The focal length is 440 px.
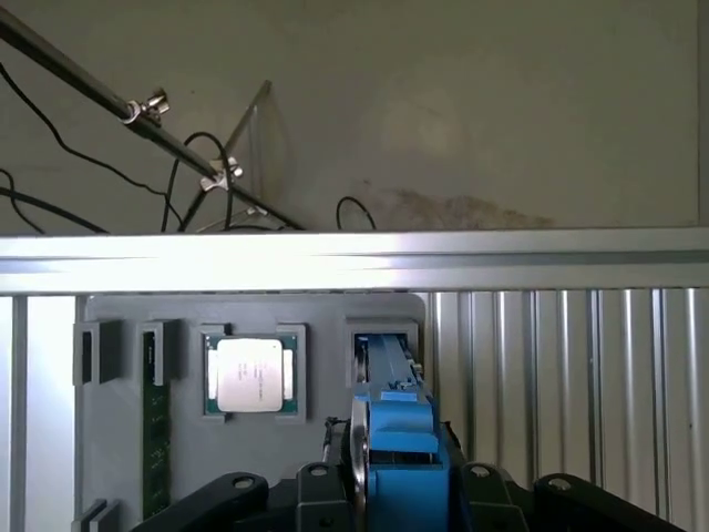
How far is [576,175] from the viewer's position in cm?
110.0

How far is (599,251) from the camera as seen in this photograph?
273 mm

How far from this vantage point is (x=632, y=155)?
1099 millimetres

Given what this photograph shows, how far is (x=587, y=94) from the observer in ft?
3.642

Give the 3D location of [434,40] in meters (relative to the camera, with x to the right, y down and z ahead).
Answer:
(0.210, -0.596, 1.119)

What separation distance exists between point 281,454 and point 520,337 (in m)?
0.164

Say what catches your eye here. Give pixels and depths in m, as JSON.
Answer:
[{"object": "holder", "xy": [111, 443], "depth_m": 0.262}, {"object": "disk", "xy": [399, 441], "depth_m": 0.101}, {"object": "green memory stick", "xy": [155, 438], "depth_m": 0.250}]

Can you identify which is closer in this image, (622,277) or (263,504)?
(263,504)

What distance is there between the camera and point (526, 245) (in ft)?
0.898

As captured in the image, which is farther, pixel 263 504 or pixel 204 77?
pixel 204 77

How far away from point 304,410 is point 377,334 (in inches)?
2.84

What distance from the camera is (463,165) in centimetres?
110.2

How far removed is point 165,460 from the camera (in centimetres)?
26.0

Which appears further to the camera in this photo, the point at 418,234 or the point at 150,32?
the point at 150,32

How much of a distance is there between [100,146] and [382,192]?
733 mm

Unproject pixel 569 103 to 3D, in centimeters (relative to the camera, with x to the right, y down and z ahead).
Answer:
(55.5, -43.0, 111.0)

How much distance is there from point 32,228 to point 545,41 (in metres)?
1.408

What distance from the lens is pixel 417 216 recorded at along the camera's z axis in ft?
3.595
